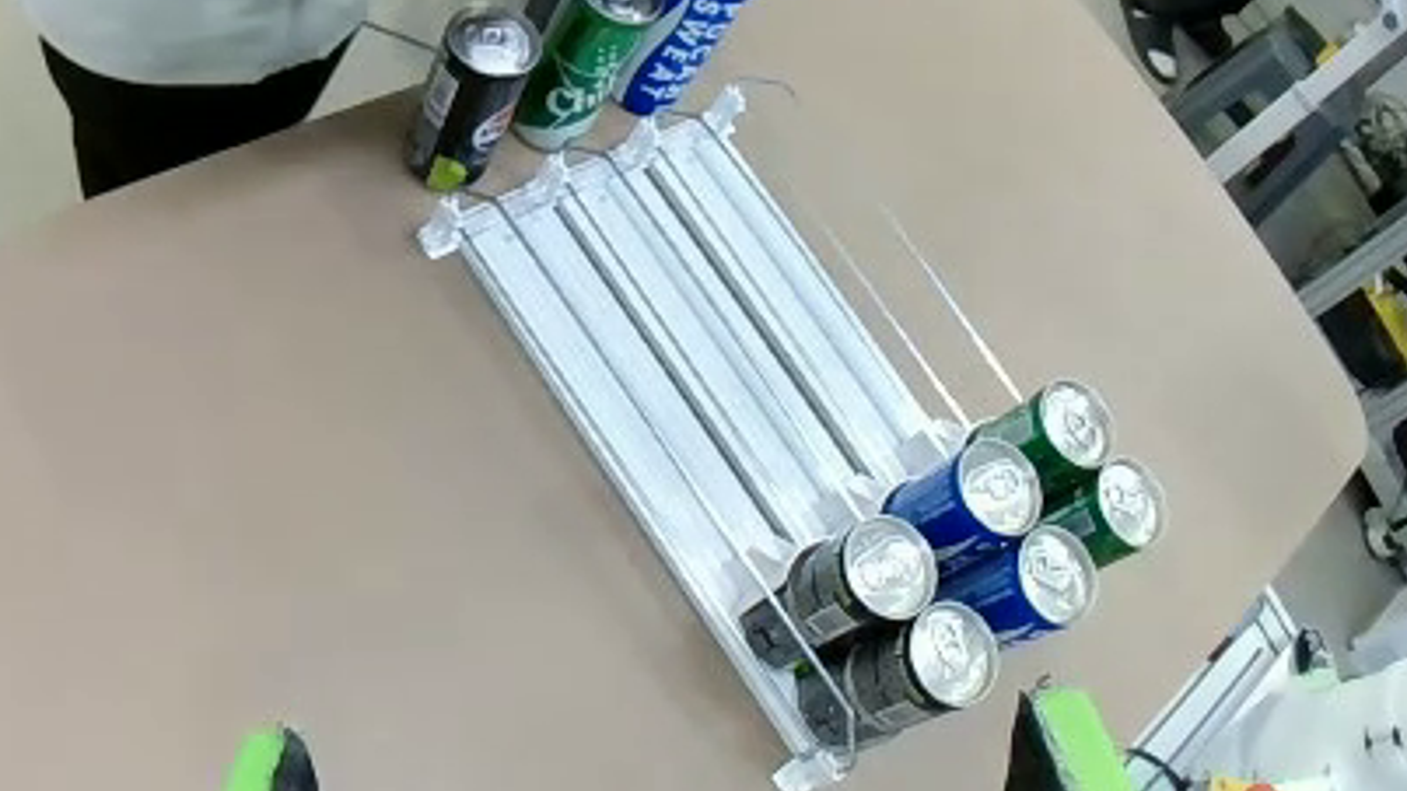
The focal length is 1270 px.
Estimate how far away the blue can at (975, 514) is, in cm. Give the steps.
Actual size ≈ 4.9 cm
Opposite edges: (945, 465), (996, 549)
Apparent size = √((996 - 945)² + (549 - 465)²) = 98 px
Depth = focal length × actual size / apparent size = 1270 × 4.9 / 98 = 63.5 cm
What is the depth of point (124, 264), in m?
0.651
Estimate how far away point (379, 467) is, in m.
0.657
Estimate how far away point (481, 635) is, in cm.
63.8
